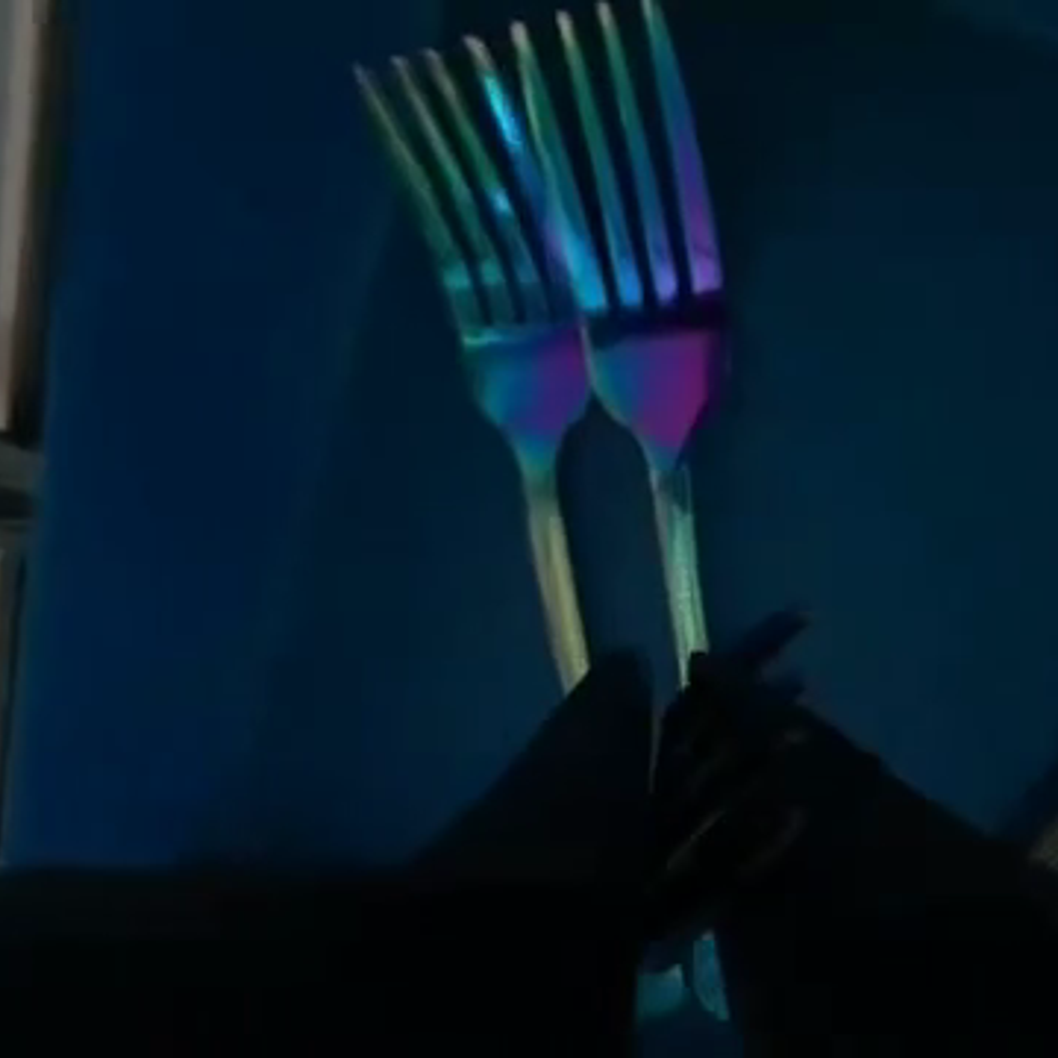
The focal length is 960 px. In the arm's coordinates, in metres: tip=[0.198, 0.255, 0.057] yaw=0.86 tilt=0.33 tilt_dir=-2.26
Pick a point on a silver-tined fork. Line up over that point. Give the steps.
Silver-tined fork: at (521, 327)
Going straight down, the gripper lands at: (783, 519)
Error right in the picture ≈ -0.044 m
Error up in the picture ≈ 0.033 m
Picture right, in the arm's axes = (cos(yaw), sin(yaw)) = (cos(0.86), sin(0.86)) = (0.652, 0.758)
Picture up, in the arm's axes = (-sin(yaw), cos(yaw)) = (-0.758, 0.652)
Move = error right × picture right + error up × picture up = -0.044 × (0.652, 0.758) + 0.033 × (-0.758, 0.652) = (-0.054, -0.012) m
Target = tip + move = (0.198, 0.255) + (-0.054, -0.012) = (0.144, 0.243) m
Distance to move = √((-0.054)² + (-0.012)²) = 0.055 m
Lined up already (within 0.02 m)? 0.055 ≥ 0.02, so no
